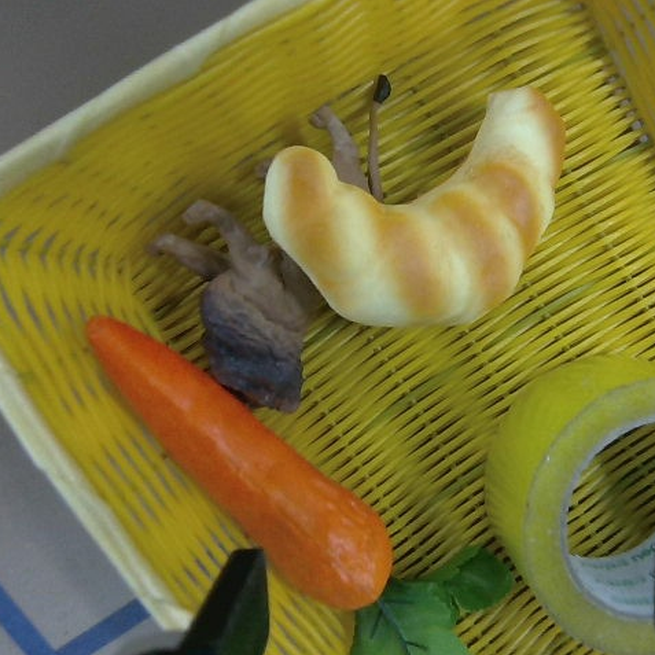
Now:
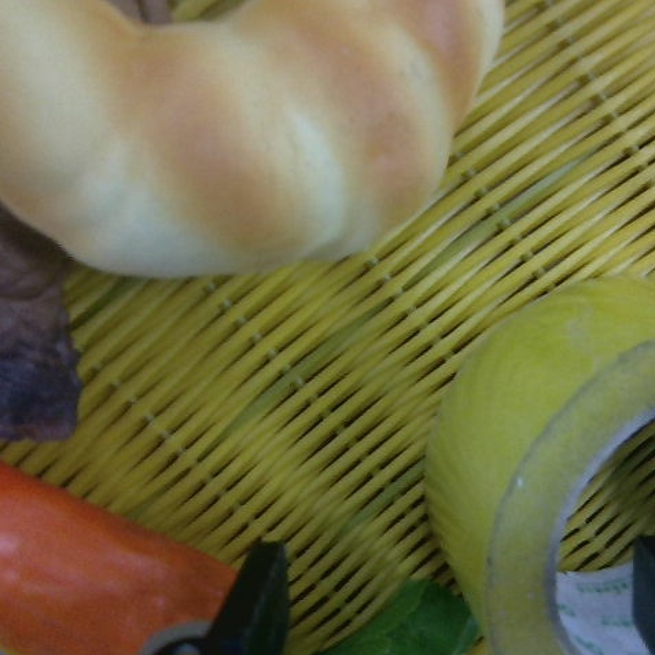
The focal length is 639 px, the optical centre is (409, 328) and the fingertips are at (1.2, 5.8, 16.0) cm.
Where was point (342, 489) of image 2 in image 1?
[432, 475]
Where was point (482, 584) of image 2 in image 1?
[522, 523]
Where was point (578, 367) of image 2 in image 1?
[584, 397]
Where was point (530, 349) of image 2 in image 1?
[557, 389]
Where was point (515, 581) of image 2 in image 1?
[541, 520]
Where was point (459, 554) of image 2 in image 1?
[506, 515]
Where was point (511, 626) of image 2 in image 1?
[537, 550]
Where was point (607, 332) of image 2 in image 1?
[603, 380]
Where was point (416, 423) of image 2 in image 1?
[482, 437]
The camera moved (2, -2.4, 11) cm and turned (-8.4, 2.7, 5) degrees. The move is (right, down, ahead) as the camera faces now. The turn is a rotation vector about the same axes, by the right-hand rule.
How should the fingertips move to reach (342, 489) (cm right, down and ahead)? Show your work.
In image 1: (432, 475)
Lens distortion: small
Corrected for the turn = (432, 475) rotated by (8.4, -2.7, -5) degrees = (410, 378)
Parallax in y = 378 - 489 = -111 px
Pixels from centre = 378 - 328 = 50 px
Depth = (focal length × move down - pixels from centre × move ahead) / parallax = (639 × (-2.4) - 50 × 11) / (-111) = (-1533.6 - 550) / (-111) = -2083.6 / (-111) = 18.8 cm
Right of the camera = (x - centre x) × depth / focal length = (342 - 409) × 18.8 / 639 = -2.0 cm
Down from the camera = (y - centre y) × depth / focal length = (489 - 328) × 18.8 / 639 = 4.7 cm
From the fingertips = (right, down, depth) - fingertips = (-2.0, 4.7, 18.8) - (1.2, 5.8, 16.0) = (-3.2, -1.1, 2.8) cm
Between the fingers? no
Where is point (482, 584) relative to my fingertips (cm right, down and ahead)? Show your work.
In image 1: (522, 523)
Lens distortion: small
Corrected for the turn = (522, 523) rotated by (8.4, -2.7, -5) degrees = (500, 415)
Parallax in y = 415 - 584 = -169 px
Pixels from centre = 415 - 328 = 87 px
Depth = (focal length × move down - pixels from centre × move ahead) / parallax = (639 × (-2.4) - 87 × 11) / (-169) = (-1533.6 - 957) / (-169) = -2490.6 / (-169) = 14.7 cm
Right of the camera = (x - centre x) × depth / focal length = (482 - 409) × 14.7 / 639 = 1.7 cm
Down from the camera = (y - centre y) × depth / focal length = (584 - 328) × 14.7 / 639 = 5.9 cm
From the fingertips = (right, down, depth) - fingertips = (1.7, 5.9, 14.7) - (1.2, 5.8, 16.0) = (0.5, 0.1, -1.3) cm
Between the fingers? yes
